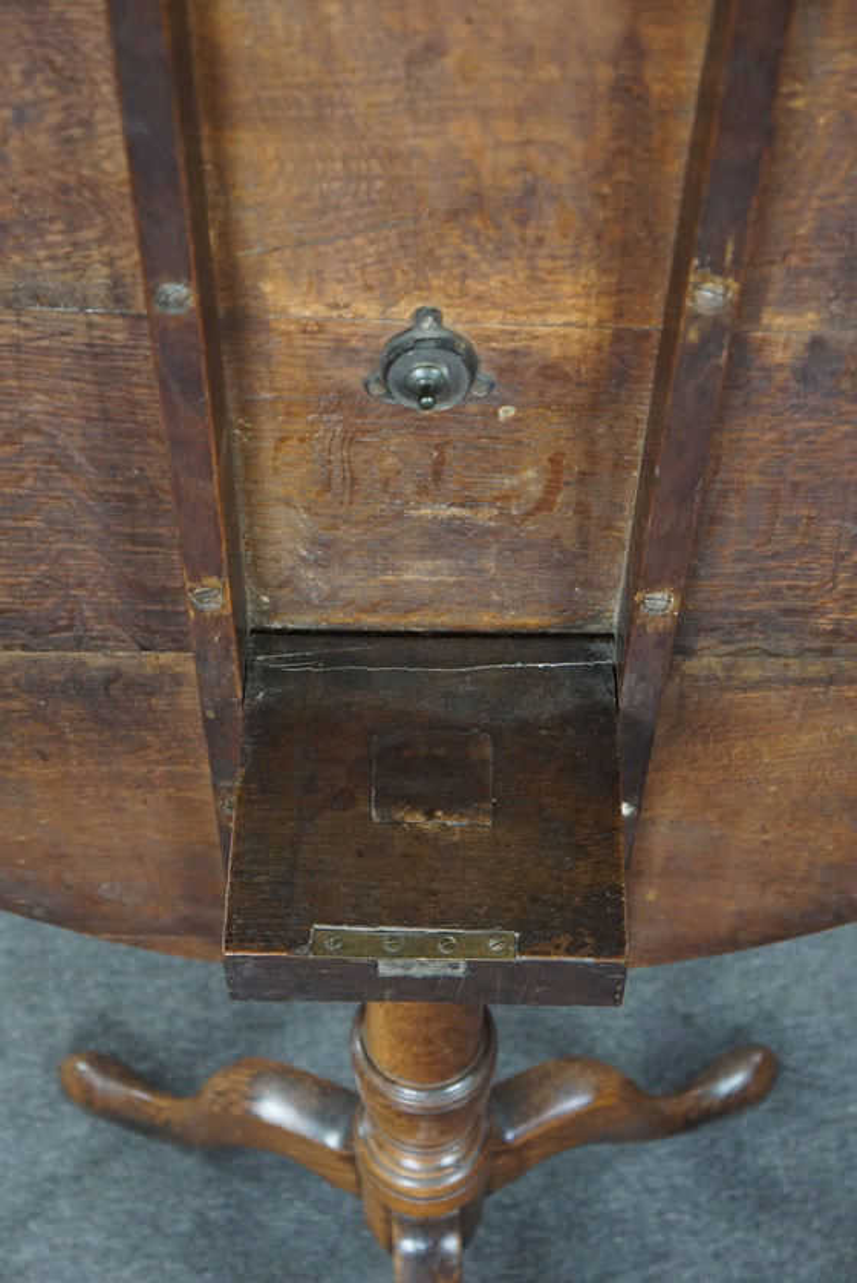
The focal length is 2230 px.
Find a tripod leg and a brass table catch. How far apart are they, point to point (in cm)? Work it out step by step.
Tripod leg: at (228, 1110), depth ~ 178.9 cm
Brass table catch: at (427, 366), depth ~ 117.3 cm
Difference across the image ~ 54.4 cm
Depth difference = 178.9 - 117.3 = 61.6 cm
Distance = sqrt(difference across the image**2 + depth difference**2) = sqrt(54.4**2 + 61.6**2) = 82.2 cm
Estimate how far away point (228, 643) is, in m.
1.274
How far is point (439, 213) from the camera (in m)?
1.132
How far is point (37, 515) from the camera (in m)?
1.258
